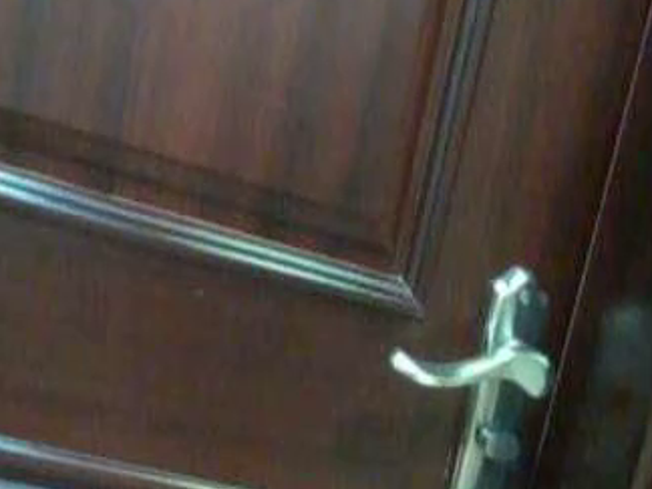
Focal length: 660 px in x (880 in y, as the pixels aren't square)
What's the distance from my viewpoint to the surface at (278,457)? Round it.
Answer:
49 centimeters
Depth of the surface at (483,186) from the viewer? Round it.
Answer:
50 centimeters
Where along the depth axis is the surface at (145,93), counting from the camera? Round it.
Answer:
44 centimeters
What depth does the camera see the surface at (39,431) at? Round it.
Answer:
45 centimeters
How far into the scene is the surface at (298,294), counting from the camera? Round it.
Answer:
48 centimeters
